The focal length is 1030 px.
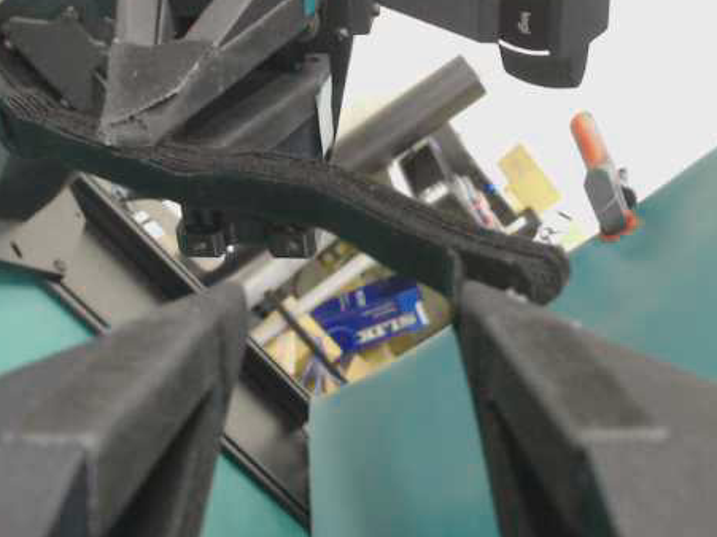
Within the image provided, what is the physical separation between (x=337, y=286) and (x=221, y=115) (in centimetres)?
265.7

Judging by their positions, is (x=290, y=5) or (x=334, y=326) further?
(x=334, y=326)

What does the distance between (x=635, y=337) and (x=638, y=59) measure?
294.7 cm

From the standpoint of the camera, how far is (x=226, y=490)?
696 mm

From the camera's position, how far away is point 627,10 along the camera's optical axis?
3.450 metres

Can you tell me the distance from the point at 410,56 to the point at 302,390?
8.247 feet

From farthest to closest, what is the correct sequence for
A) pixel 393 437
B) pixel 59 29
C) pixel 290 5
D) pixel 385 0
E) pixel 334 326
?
pixel 334 326, pixel 393 437, pixel 59 29, pixel 385 0, pixel 290 5

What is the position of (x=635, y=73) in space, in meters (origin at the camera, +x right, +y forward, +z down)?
(0.936, 3.482, -0.660)

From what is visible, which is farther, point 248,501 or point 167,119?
point 248,501

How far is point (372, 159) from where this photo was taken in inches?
124.88

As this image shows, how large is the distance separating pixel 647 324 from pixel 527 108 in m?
2.905

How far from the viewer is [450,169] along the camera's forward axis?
10.453 feet

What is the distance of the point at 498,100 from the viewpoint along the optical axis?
139.65 inches

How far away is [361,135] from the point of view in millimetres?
3169

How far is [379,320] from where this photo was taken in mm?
3187

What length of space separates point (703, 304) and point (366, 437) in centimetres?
29.2

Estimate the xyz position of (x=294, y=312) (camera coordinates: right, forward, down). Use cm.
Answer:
(-18.5, 299.2, 12.7)

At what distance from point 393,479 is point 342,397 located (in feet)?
0.520

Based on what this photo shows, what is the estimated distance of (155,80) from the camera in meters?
0.205

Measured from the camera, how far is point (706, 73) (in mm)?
3445

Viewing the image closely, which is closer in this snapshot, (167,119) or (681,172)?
(167,119)

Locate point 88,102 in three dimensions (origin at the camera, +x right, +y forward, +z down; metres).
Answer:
(-0.165, 0.627, -0.101)

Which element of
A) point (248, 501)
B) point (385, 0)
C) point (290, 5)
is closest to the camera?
point (290, 5)
